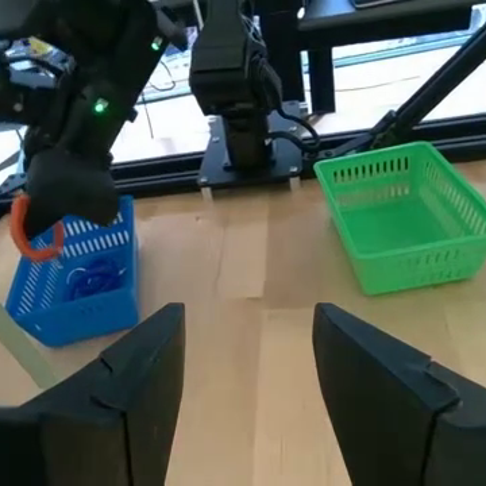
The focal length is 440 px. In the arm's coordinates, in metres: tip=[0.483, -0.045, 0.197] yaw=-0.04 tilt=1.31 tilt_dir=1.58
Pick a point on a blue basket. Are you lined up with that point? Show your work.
Blue basket: at (61, 321)
Going straight down, the gripper lands: below the image
Offset right in the image ≈ -0.173 m
Offset up in the image ≈ 0.194 m
Image right, in the arm's axes = (cos(yaw), sin(yaw)) = (cos(-0.04), sin(-0.04)) = (0.999, -0.040)
Image up, in the arm's axes = (-sin(yaw), cos(yaw)) = (0.040, 0.999)
Move = offset right × image right + offset up × image up = -0.173 × (0.999, -0.040) + 0.194 × (0.040, 0.999) = (-0.165, 0.201) m
Goal = tip + move = (0.483, -0.045) + (-0.165, 0.201) = (0.318, 0.156) m
Distance to move = √((-0.165)² + 0.201²) = 0.260 m
Lined up (within 0.02 m)? 0.260 ≥ 0.02, so no
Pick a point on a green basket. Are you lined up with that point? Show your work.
Green basket: at (421, 227)
Going straight down, the gripper lands: below the image
Offset right in the image ≈ 0.164 m
Offset up in the image ≈ 0.277 m
Image right, in the arm's axes = (cos(yaw), sin(yaw)) = (cos(-0.04), sin(-0.04)) = (0.999, -0.040)
Image up, in the arm's axes = (-sin(yaw), cos(yaw)) = (0.040, 0.999)
Move = offset right × image right + offset up × image up = 0.164 × (0.999, -0.040) + 0.277 × (0.040, 0.999) = (0.175, 0.270) m
Goal = tip + move = (0.483, -0.045) + (0.175, 0.270) = (0.658, 0.225) m
Distance to move = √(0.175² + 0.270²) = 0.322 m
Lined up (within 0.02 m)? 0.322 ≥ 0.02, so no
